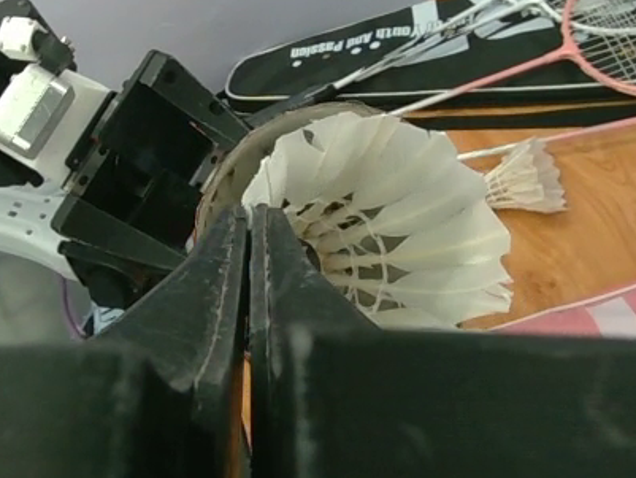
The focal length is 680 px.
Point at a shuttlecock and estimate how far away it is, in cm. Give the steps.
Pixel: (525, 188)
Opposite edges: (525, 140), (525, 208)
Span in pixels = 208 − 140 = 68 px
Real span ≈ 5.7 cm
Depth = focal length × real span / span in pixels = 680 × 5.7 / 68 = 57.0 cm
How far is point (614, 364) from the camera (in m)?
0.034
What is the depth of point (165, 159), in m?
0.401
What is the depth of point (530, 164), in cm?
55.7
